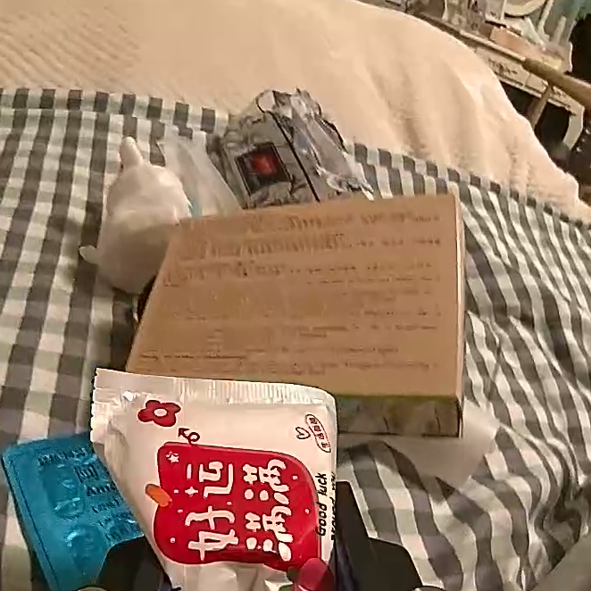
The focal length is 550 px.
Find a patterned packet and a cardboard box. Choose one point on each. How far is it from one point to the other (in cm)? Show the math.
Patterned packet: pixel (223, 470), depth: about 9.7 cm
Cardboard box: pixel (343, 297), depth: about 15.4 cm
Difference in the image plane: about 4.8 cm
Depth difference = 15.4 - 9.7 = 5.7 cm
Total distance = sqrt(difference in the image plane^2 + depth difference^2) = sqrt(4.8^2 + 5.7^2) = 7.5 cm
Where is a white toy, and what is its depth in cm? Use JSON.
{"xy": [144, 204], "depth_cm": 22.0}
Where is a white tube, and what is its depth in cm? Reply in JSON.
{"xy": [576, 583], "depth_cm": 15.9}
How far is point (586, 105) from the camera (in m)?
1.364
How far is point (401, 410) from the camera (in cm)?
13.9
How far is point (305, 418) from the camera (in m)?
0.108
